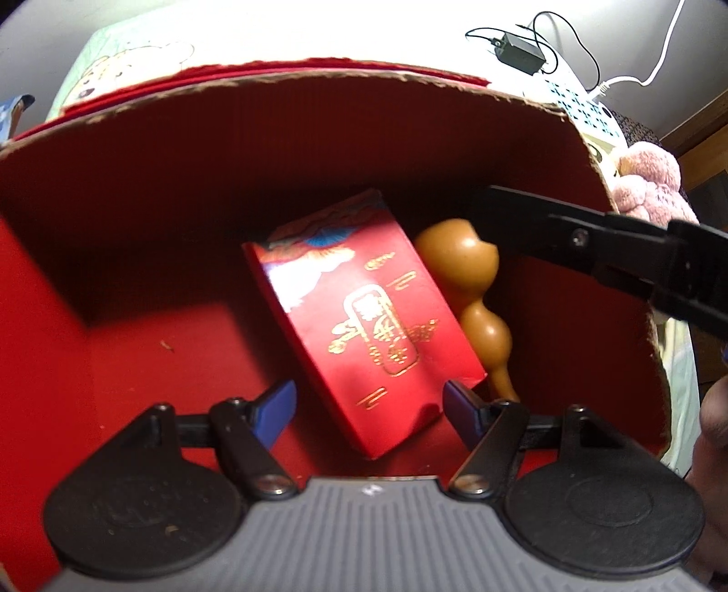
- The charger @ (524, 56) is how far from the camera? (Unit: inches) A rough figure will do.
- around 14 inches
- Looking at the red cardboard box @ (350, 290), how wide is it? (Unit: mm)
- around 88 millimeters
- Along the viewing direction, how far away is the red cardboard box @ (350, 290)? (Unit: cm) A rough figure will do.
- around 18 centimeters
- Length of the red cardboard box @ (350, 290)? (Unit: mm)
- around 136 millimeters
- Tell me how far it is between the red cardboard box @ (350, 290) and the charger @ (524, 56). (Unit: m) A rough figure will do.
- around 0.47 meters
